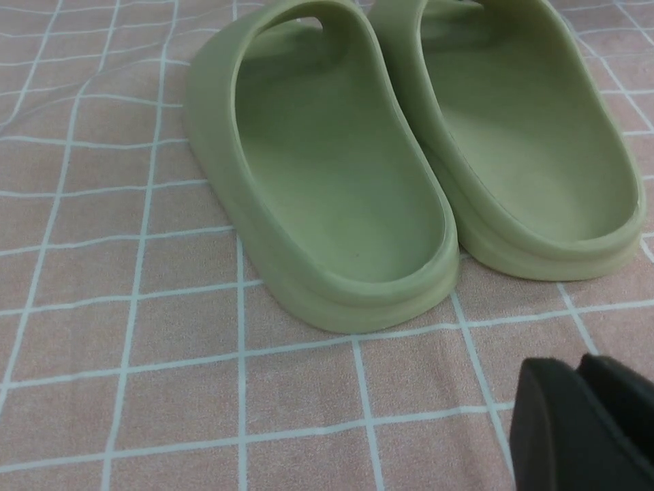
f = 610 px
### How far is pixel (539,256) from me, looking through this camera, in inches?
10.3

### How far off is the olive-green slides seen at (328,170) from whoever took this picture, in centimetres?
31.9

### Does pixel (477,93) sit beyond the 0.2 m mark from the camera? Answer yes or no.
Yes

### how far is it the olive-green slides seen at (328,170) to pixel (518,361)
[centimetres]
13.5

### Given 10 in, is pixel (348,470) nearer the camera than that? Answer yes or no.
Yes

